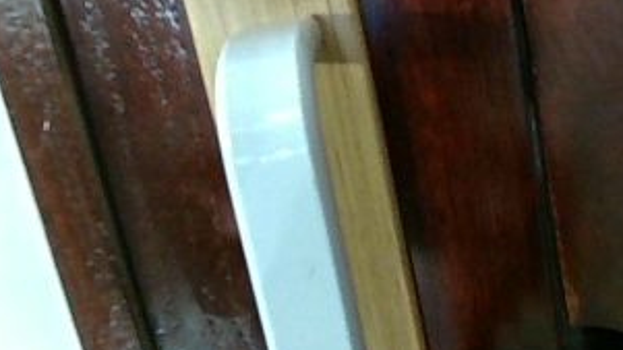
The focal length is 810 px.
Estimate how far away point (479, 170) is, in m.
0.149
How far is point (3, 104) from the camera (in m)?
0.146
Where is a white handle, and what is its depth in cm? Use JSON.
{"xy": [274, 160], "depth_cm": 11.5}
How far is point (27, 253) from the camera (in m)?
0.154
